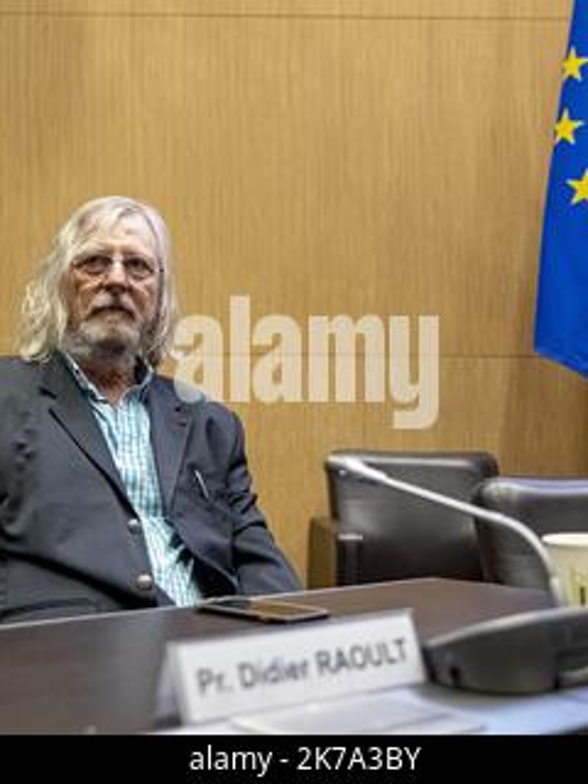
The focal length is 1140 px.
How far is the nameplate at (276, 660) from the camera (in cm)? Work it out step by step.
Edge pixels: (159, 687), (420, 649)
Real size ≈ 22.0 cm
Size in pixels = √((420 - 159)² + (687 - 649)²) = 264 px
Depth = focal length × real size / size in pixels = 1140 × 22.0 / 264 = 95.0 cm
